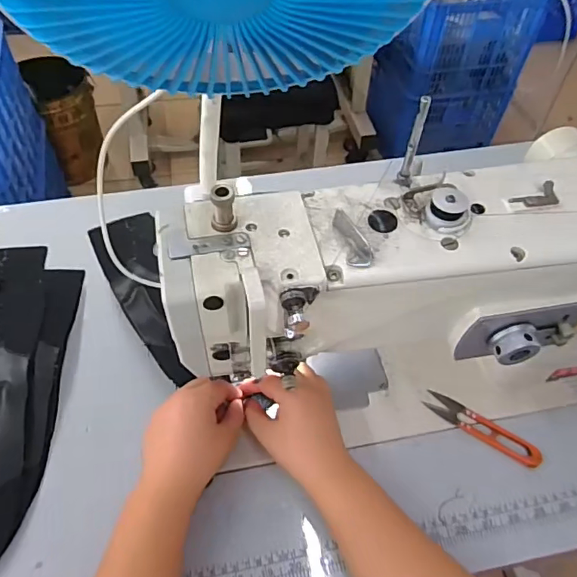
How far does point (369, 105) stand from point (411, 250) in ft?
5.504

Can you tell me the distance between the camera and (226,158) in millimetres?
1511

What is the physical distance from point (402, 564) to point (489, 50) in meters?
1.647

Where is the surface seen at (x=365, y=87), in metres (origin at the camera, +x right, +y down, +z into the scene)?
(0.276, -0.723, 1.844)

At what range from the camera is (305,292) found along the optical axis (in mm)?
336

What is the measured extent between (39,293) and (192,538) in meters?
0.328

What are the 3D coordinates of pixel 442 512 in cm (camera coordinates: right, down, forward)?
(14.3, 20.7, 46.9)

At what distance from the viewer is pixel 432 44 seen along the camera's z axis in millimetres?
1600

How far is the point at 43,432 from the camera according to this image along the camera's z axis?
0.487m

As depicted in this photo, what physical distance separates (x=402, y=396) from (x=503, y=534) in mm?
152

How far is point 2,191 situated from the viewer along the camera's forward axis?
1.080 meters

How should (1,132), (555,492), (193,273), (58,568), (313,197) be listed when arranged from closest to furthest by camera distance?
(193,273)
(313,197)
(58,568)
(555,492)
(1,132)

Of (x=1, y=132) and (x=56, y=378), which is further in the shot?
(x=1, y=132)

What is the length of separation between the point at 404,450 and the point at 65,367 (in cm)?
35.9

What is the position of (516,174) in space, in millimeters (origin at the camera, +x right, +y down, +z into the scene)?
(177, -88, 399)

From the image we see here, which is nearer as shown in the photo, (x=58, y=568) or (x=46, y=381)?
(x=58, y=568)

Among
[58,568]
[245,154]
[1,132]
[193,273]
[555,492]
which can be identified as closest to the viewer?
[193,273]

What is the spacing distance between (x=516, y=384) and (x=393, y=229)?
29.2 cm

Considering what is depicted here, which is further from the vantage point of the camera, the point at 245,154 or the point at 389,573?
the point at 245,154

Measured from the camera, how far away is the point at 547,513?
1.555ft

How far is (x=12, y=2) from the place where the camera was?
0.181 m

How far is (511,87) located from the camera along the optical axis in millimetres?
1718

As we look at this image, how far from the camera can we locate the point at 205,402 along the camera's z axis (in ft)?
1.428
